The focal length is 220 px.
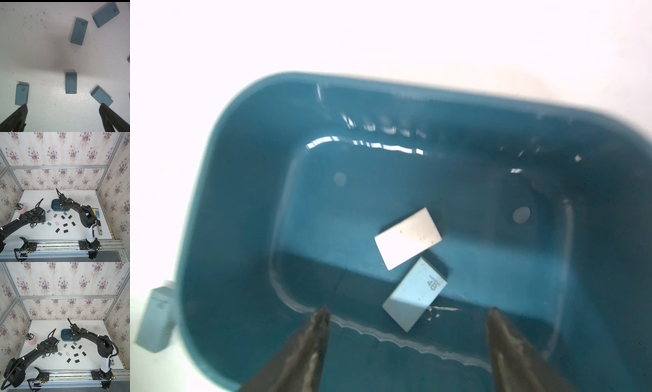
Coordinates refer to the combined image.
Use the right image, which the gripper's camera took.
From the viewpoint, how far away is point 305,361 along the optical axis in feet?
0.26

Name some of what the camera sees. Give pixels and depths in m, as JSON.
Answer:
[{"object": "pale eraser", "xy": [415, 293], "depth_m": 0.154}, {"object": "storage box", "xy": [231, 202], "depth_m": 0.150}]

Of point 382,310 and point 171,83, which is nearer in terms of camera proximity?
point 382,310

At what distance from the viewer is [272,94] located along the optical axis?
141 millimetres

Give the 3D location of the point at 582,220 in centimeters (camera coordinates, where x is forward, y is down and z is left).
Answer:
(13.8, 1.5, -12.7)

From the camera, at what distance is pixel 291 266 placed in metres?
0.18

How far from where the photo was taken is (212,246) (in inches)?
5.64

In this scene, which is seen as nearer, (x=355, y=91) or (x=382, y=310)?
(x=355, y=91)

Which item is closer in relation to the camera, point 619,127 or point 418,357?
point 619,127

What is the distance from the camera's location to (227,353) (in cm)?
13.1

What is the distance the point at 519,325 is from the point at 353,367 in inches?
4.51

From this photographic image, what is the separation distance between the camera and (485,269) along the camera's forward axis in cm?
15.6

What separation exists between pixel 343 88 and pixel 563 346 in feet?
0.66

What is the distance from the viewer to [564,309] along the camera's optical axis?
141mm

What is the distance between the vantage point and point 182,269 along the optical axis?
130 mm

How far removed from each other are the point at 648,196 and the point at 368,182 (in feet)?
0.53

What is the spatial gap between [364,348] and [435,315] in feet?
0.17

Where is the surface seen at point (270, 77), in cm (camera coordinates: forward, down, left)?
(13.3, -6.5, 7.0)
